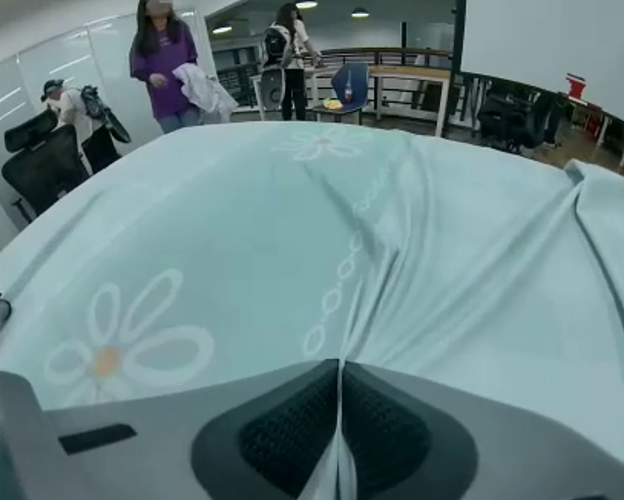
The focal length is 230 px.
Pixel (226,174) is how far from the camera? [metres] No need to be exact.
0.31
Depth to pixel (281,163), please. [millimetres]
314
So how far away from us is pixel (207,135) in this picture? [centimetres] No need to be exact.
49
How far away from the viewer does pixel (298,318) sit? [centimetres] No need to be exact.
14
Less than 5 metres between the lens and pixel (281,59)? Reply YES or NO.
YES
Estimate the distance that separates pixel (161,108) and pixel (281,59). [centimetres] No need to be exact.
128
